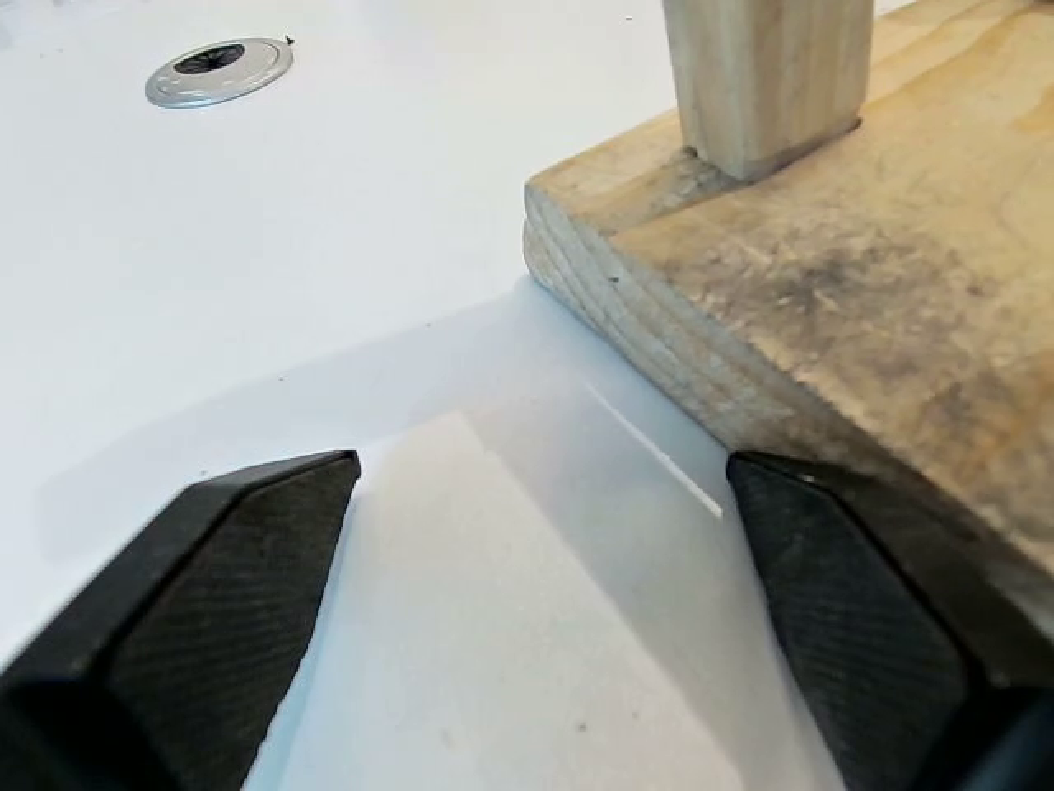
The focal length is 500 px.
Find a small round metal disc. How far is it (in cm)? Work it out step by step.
Location: (219, 71)
Edges: (147, 97), (293, 48)
Apparent size = √((293 - 147)² + (97 - 48)²) = 154 px
Actual size ≈ 6.3 cm
Depth = focal length × actual size / apparent size = 500 × 6.3 / 154 = 20.5 cm
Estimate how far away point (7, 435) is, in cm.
11.5
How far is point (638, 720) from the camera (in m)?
0.078
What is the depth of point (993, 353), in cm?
7.4
